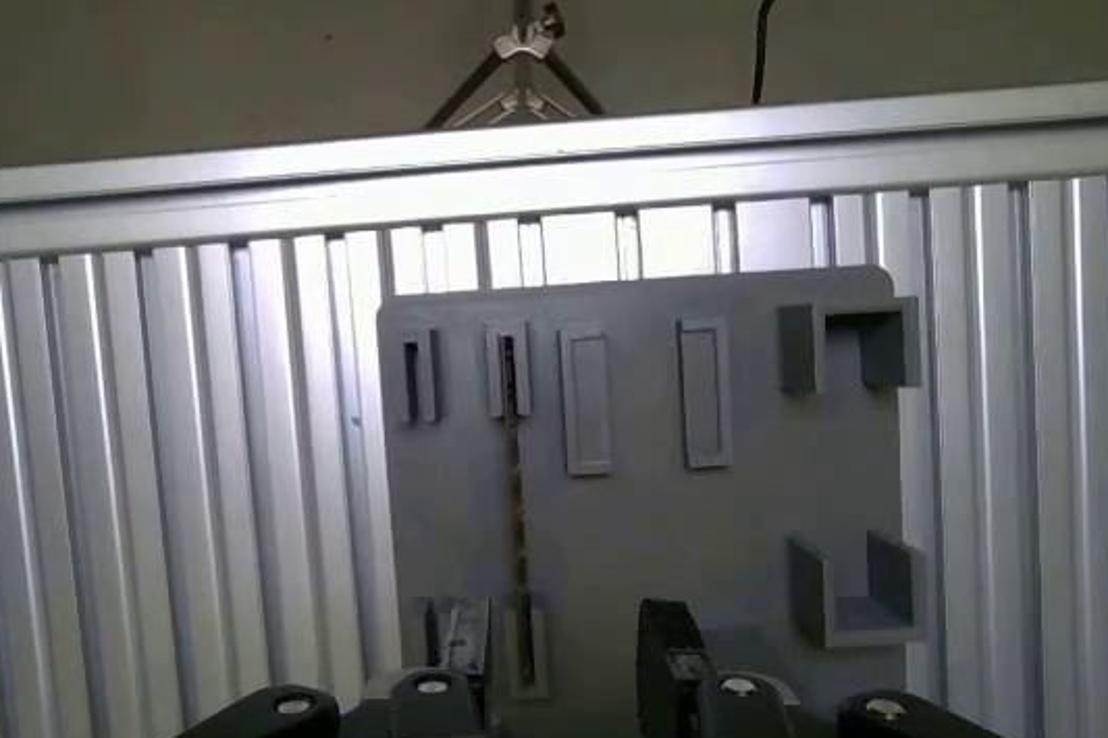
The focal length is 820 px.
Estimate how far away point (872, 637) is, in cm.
30.0
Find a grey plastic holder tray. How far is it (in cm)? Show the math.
Position in the image: (711, 416)
Edge pixels: (396, 557), (900, 523)
Size in pixels = √((900 − 396)² + (557 − 523)²) = 505 px
Real size ≈ 20.5 cm
Distance = focal length × real size / size in pixels = 820 × 20.5 / 505 = 33.3 cm
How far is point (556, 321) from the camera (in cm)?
32.6
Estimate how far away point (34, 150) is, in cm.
111.1
